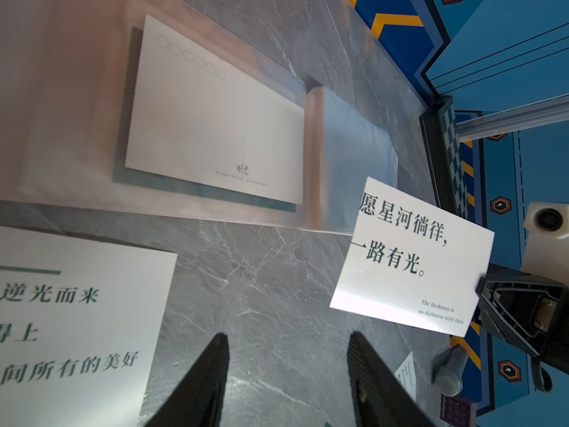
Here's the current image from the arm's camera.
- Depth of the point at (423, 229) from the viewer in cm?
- 18.9 centimetres
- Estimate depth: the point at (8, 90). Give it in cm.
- 12.1 centimetres
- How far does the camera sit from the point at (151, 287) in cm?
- 16.0 centimetres
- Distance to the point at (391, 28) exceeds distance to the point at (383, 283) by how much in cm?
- 24.1 centimetres
